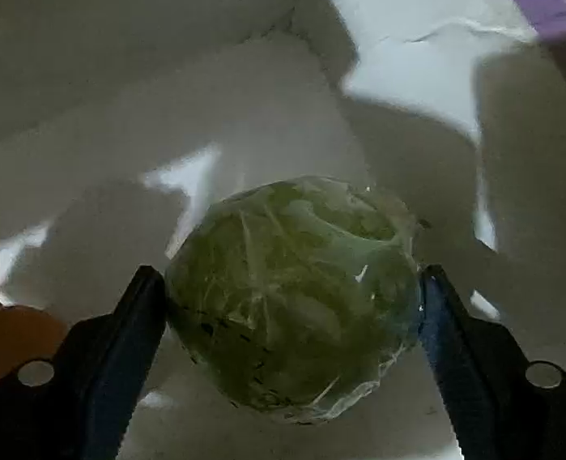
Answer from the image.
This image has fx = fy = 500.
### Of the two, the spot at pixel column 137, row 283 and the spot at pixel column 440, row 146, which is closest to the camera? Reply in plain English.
The spot at pixel column 137, row 283 is closer.

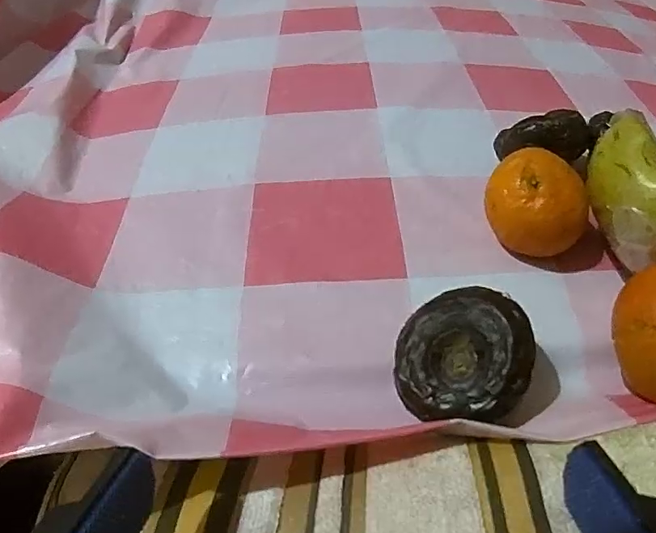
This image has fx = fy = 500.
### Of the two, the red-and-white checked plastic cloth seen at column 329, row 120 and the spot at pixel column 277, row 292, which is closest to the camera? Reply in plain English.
The spot at pixel column 277, row 292 is closer.

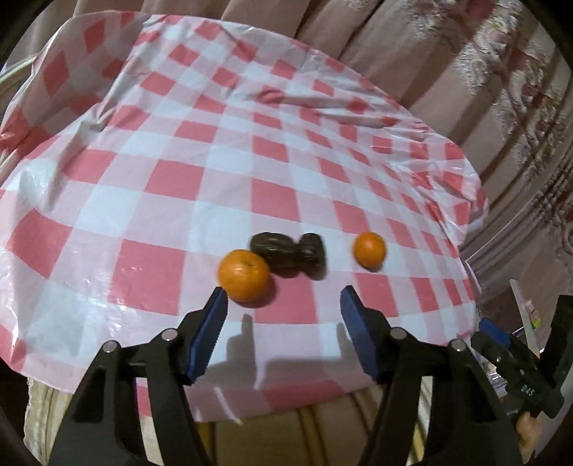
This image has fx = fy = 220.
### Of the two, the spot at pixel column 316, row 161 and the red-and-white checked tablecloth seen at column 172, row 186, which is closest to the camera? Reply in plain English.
The red-and-white checked tablecloth seen at column 172, row 186 is closer.

